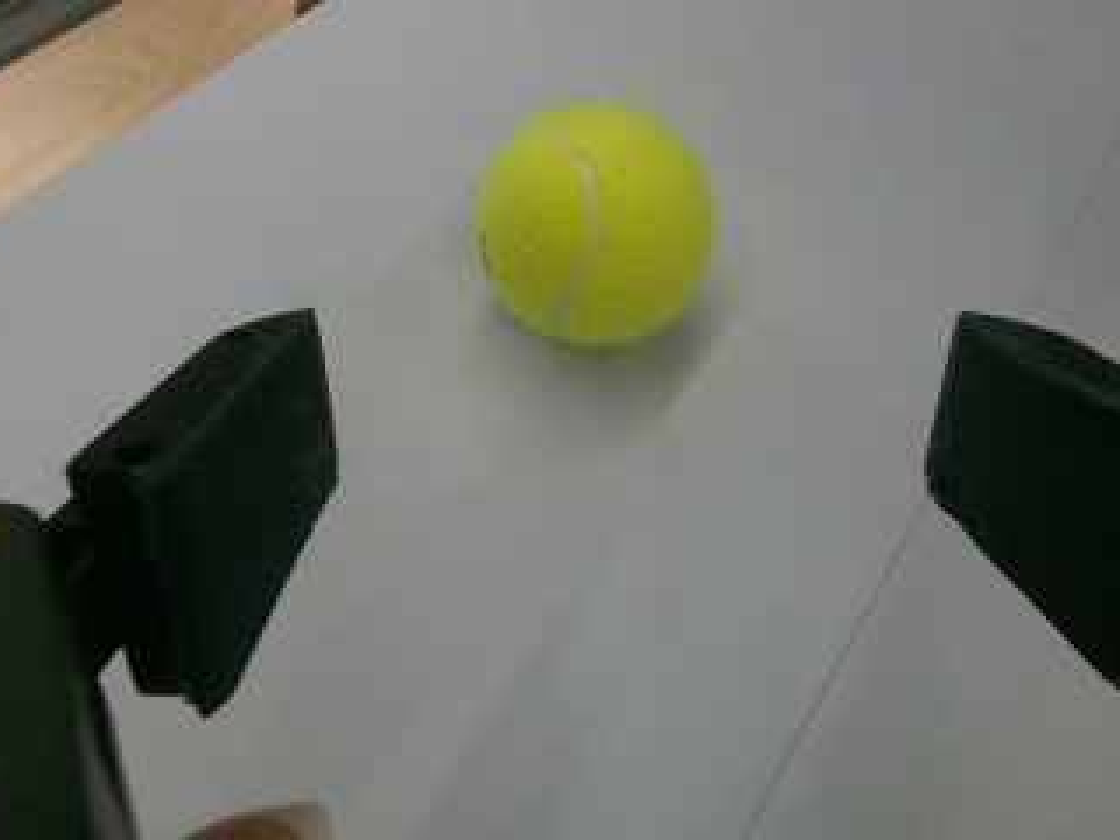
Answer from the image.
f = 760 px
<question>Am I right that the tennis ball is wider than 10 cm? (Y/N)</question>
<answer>N</answer>
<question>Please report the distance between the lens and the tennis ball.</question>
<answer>18.7 cm</answer>
